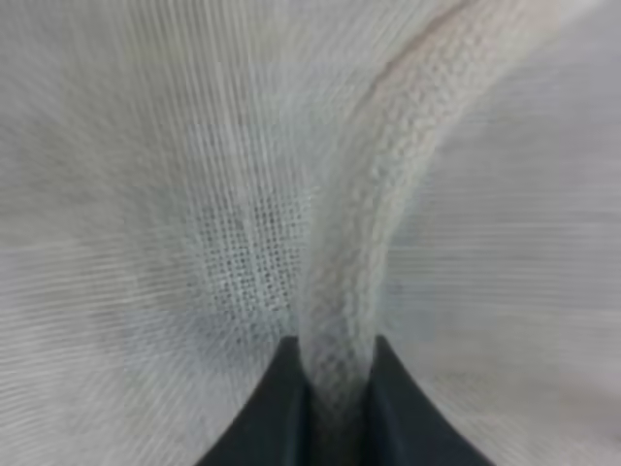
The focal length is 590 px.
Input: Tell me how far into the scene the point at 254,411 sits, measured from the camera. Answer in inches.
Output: 3.6 inches or so.
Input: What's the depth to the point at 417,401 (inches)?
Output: Looks like 3.7 inches.
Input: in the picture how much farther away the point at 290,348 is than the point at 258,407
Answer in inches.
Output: Close to 0.8 inches.
